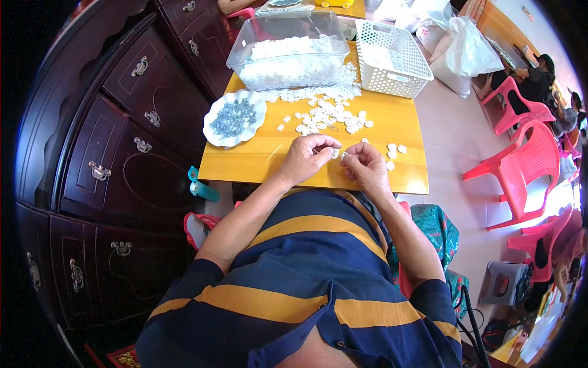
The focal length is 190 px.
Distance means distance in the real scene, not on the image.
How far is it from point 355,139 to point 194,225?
2.526ft

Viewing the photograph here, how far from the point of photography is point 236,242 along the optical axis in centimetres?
33.5

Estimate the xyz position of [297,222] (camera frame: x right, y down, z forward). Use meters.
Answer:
(-0.016, 0.066, 0.326)

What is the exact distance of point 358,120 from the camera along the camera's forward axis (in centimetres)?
45.5

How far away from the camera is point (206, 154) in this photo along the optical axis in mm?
457

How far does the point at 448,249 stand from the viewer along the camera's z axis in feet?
1.821

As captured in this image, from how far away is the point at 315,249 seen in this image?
0.901ft

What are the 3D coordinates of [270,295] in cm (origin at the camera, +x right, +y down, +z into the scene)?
(-4.2, 12.8, 19.1)

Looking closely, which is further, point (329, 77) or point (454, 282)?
point (454, 282)

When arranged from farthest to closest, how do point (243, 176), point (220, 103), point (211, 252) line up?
point (220, 103)
point (243, 176)
point (211, 252)

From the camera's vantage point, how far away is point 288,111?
1.569 ft

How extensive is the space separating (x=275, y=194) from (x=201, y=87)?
0.725 meters

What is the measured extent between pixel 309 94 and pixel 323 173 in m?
0.235

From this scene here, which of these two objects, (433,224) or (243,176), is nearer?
(243,176)

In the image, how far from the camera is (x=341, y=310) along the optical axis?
182mm

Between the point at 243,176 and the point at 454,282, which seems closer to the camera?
the point at 243,176

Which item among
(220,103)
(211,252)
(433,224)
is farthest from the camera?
(433,224)

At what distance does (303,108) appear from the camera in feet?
1.555

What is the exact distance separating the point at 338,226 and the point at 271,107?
365mm

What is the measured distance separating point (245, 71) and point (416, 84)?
47.2 centimetres

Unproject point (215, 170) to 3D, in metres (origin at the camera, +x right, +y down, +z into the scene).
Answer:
(-0.233, -0.038, 0.442)

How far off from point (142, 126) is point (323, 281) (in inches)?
28.24

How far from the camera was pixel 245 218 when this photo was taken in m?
0.339
